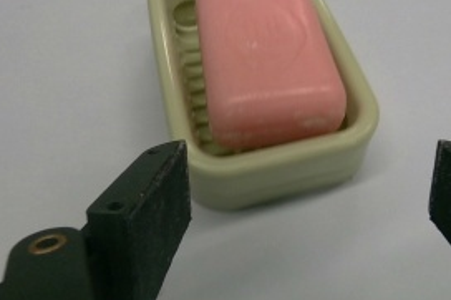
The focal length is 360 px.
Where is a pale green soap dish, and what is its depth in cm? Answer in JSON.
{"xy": [239, 179], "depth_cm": 13.4}
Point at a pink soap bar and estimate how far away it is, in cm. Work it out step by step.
Position in the image: (276, 90)
Edges: (204, 68), (330, 54)
Span in pixels = √((330 − 204)² + (68 − 54)²) = 127 px
Real span ≈ 5.1 cm
Depth = focal length × real span / span in pixels = 360 × 5.1 / 127 = 14.5 cm
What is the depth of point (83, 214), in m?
0.151
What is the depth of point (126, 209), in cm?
6.6
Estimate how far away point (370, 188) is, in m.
0.163
